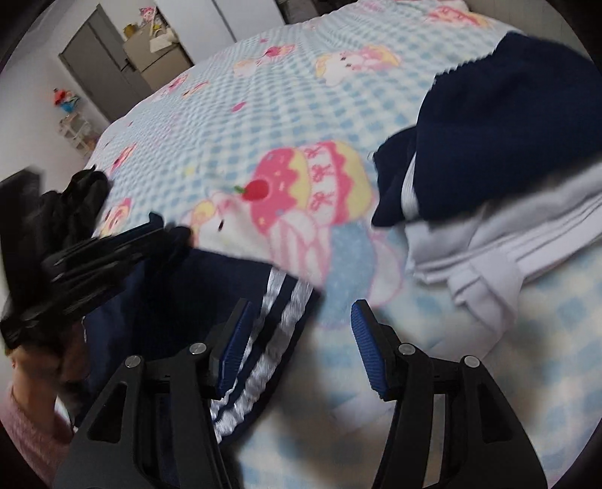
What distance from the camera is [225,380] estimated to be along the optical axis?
68mm

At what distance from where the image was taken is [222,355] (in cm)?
7.3

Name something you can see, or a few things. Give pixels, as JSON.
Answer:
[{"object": "black garment", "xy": [72, 214]}]

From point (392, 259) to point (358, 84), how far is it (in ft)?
0.830

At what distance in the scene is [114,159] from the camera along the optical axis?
1.868 feet

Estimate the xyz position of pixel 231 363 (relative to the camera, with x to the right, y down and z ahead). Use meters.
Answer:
(-0.026, 0.045, 0.078)

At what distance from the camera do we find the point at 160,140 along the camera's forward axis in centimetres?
43.6

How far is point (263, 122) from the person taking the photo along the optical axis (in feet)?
0.958

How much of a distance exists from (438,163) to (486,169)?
0.89 inches

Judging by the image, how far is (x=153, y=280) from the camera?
0.188 m

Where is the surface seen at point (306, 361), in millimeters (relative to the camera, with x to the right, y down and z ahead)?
(4, 67, 121)

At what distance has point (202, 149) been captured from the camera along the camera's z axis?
309mm

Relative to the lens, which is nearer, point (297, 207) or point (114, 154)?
point (297, 207)

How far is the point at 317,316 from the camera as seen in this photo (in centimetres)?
13.8

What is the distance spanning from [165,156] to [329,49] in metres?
0.387

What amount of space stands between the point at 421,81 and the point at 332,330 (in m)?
0.281

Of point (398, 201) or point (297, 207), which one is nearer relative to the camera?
point (398, 201)

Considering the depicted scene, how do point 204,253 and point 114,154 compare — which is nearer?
point 204,253
